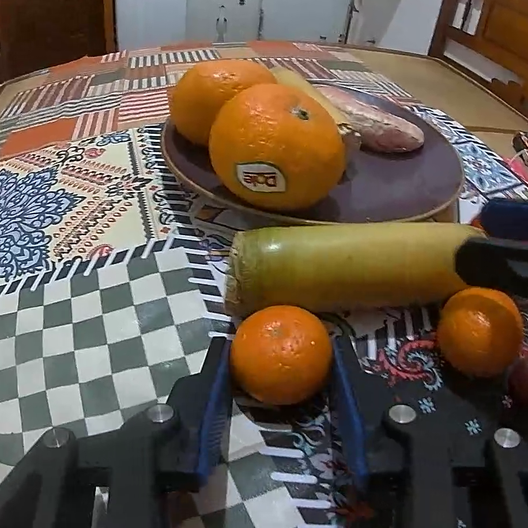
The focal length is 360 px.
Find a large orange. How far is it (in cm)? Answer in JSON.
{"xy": [276, 149], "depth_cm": 13.4}
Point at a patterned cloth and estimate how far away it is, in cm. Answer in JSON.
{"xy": [52, 284], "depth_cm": 14.5}
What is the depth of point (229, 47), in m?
1.05
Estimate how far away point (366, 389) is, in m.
0.09
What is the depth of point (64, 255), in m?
0.16
